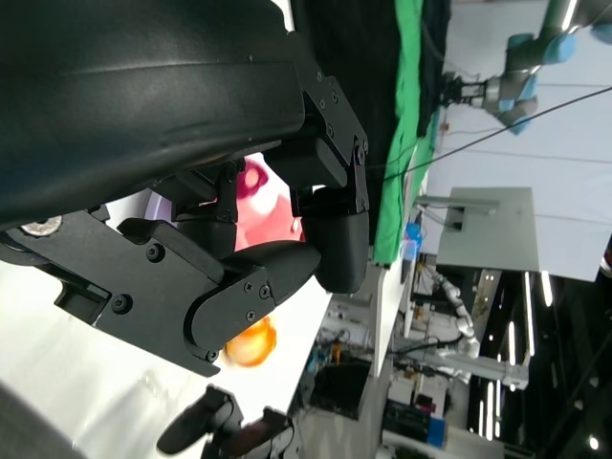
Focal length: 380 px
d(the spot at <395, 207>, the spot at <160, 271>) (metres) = 1.054
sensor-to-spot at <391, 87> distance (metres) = 0.897
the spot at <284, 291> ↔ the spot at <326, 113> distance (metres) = 0.058
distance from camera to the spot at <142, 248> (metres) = 0.084
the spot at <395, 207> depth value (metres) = 1.102
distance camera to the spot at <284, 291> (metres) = 0.123
